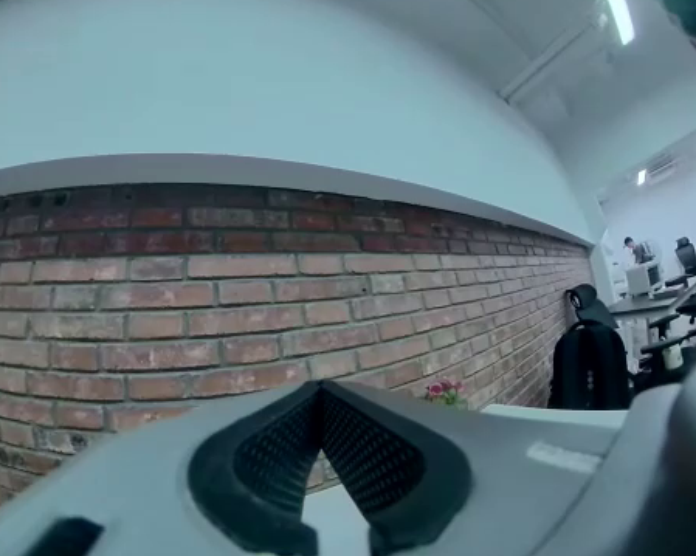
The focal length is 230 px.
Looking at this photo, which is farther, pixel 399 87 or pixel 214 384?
pixel 399 87

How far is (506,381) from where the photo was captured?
2.641ft

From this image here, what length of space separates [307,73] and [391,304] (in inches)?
26.91

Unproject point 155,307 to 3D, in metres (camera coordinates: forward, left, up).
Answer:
(0.356, 0.365, -0.060)

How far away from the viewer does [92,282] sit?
296 millimetres

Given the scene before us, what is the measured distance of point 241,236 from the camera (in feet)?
1.548

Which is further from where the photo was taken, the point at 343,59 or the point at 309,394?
the point at 343,59

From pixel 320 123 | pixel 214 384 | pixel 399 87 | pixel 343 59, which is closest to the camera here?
pixel 214 384

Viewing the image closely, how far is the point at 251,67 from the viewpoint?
43.4 centimetres

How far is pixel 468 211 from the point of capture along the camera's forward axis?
812 mm

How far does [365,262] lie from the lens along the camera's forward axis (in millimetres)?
614

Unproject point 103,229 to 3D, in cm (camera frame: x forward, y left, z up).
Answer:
(32.3, 50.4, 10.0)

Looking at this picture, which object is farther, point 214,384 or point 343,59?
point 343,59

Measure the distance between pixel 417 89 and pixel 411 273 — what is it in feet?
2.541

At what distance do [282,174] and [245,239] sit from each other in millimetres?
164

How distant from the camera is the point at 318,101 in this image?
50.1cm

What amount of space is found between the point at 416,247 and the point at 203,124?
64.4 centimetres

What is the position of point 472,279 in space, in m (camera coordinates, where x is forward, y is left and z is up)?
(0.826, -0.453, -0.007)

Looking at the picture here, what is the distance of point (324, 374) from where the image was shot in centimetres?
48.8

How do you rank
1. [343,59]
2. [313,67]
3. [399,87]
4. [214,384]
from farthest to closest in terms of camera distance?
[399,87] > [343,59] > [313,67] > [214,384]

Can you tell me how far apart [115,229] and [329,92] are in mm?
630

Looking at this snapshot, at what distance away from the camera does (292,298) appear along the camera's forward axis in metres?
0.496

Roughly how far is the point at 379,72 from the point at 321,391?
1020 mm
